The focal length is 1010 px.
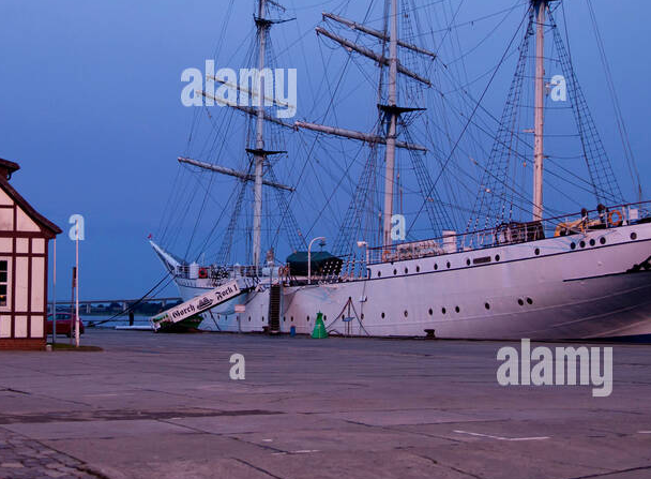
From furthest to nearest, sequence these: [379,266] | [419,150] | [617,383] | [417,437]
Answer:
[419,150]
[379,266]
[617,383]
[417,437]

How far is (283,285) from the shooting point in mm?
67702

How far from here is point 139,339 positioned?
172ft

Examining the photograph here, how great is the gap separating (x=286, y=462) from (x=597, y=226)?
36.7 m

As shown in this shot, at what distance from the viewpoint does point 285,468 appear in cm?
837

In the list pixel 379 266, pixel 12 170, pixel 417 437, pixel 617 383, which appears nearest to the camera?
pixel 417 437

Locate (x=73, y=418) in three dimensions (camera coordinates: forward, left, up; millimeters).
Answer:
(11538, 2883, -2037)

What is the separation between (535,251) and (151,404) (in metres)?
33.1

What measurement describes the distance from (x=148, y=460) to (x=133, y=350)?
2669 cm

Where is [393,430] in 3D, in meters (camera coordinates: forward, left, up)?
(10.83, -0.69, -1.97)

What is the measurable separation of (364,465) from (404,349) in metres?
28.4

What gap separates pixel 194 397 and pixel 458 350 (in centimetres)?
2157

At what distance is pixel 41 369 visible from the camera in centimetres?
2214

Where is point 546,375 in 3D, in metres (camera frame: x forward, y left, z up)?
(20.92, -4.37, -2.67)

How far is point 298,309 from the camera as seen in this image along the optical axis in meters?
66.0

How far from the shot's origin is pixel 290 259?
69.9m

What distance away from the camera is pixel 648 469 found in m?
8.91

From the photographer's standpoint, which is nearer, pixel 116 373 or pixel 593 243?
pixel 116 373

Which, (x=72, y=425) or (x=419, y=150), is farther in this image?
(x=419, y=150)

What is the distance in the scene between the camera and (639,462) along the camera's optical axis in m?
9.24

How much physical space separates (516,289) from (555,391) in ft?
95.4

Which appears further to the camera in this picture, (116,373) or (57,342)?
(57,342)

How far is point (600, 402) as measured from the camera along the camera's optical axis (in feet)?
48.1
